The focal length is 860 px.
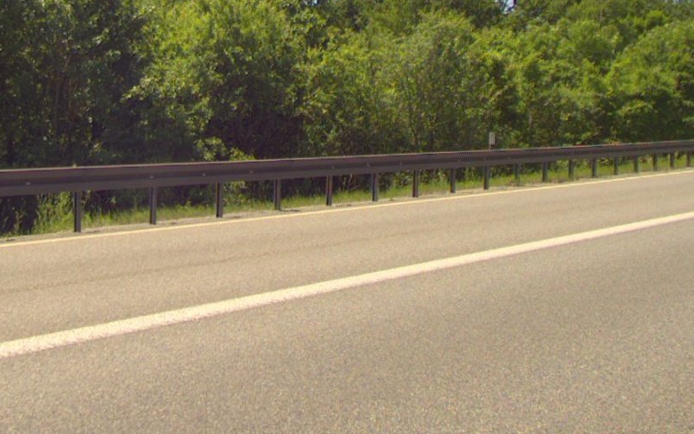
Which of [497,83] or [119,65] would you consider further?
[497,83]

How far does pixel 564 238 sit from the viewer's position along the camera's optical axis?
36.9ft

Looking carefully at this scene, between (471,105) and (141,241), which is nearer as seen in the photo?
(141,241)

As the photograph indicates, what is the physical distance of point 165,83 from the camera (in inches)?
705

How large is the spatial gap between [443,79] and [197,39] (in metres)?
12.6

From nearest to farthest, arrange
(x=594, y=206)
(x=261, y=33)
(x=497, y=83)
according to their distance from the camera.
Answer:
1. (x=594, y=206)
2. (x=261, y=33)
3. (x=497, y=83)

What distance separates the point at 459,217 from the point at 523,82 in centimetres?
2554

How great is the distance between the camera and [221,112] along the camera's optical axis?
21.0 meters

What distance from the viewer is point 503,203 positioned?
15225mm

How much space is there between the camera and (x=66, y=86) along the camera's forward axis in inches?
801

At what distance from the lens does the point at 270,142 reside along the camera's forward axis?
2345 centimetres

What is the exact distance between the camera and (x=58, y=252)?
8.73 m

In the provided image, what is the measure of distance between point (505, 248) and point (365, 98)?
18.9 meters

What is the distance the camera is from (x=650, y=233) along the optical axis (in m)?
12.1

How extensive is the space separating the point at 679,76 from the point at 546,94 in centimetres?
564

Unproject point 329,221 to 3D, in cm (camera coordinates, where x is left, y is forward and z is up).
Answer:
(26, 1212, -5)

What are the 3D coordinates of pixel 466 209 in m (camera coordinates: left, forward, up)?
(-1.78, 14.23, 0.14)

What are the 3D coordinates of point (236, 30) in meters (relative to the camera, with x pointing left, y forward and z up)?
(2.67, 21.13, 4.44)

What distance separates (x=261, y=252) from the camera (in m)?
9.33

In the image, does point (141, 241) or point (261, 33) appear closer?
point (141, 241)

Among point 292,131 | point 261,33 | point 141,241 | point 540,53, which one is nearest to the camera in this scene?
point 141,241

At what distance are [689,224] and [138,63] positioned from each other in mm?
12854

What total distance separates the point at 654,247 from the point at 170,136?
10524 mm
